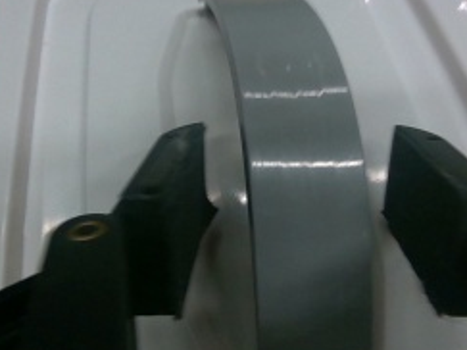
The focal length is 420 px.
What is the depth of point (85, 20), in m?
0.159
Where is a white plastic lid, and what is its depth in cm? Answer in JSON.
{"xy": [35, 77], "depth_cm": 14.7}
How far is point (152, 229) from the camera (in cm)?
7.3
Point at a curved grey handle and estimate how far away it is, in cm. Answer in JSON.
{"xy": [298, 174], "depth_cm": 7.2}
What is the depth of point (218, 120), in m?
0.124
